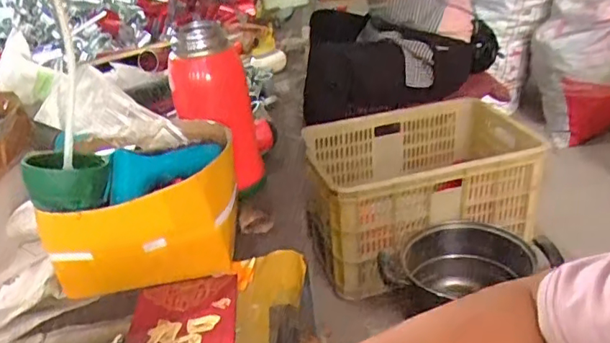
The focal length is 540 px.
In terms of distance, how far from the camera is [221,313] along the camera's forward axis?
1.452 ft

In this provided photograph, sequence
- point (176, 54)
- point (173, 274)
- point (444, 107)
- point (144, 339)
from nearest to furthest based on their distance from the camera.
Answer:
point (144, 339) < point (173, 274) < point (176, 54) < point (444, 107)

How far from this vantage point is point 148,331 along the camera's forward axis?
17.16 inches

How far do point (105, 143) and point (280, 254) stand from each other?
0.213 metres

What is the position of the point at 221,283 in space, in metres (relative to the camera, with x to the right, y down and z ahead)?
(-0.073, 0.098, 0.477)

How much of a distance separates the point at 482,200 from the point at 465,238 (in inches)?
3.81

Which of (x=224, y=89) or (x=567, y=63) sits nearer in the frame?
(x=224, y=89)

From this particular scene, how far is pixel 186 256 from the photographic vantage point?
47.6 cm

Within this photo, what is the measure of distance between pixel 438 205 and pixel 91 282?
0.897 meters

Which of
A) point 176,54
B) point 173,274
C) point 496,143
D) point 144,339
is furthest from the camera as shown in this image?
point 496,143

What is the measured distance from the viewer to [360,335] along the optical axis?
115.5 cm

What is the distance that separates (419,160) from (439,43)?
14.13 inches

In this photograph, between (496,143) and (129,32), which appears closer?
(129,32)

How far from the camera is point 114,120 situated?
548 mm

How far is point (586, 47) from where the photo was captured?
1801 millimetres

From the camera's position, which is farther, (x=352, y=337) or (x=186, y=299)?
(x=352, y=337)

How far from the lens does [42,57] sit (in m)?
1.102

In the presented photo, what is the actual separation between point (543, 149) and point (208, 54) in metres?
0.942

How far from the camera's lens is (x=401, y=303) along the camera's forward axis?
126.6 cm

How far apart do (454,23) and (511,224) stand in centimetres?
73.0

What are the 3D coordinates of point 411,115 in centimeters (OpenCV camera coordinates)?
(29.8, -15.7, 153.2)

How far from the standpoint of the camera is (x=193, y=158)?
1.694ft

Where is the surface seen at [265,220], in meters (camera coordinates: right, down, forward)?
(-0.039, 0.048, 0.534)
